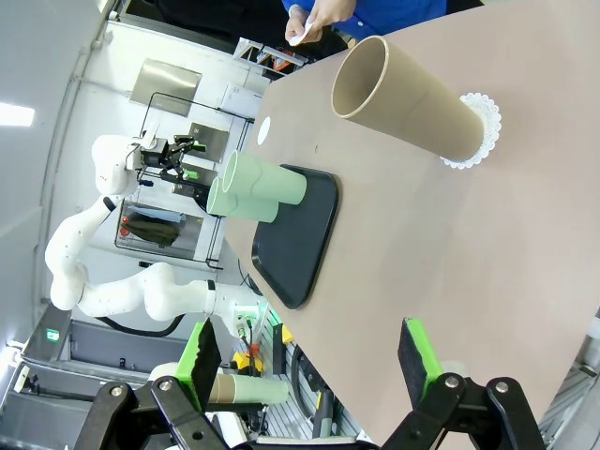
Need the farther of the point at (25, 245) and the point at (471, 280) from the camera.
The point at (25, 245).
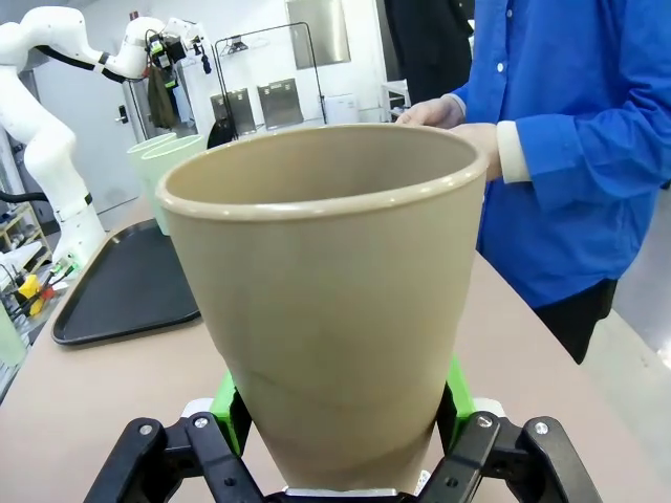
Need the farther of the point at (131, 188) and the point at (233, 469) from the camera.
The point at (131, 188).
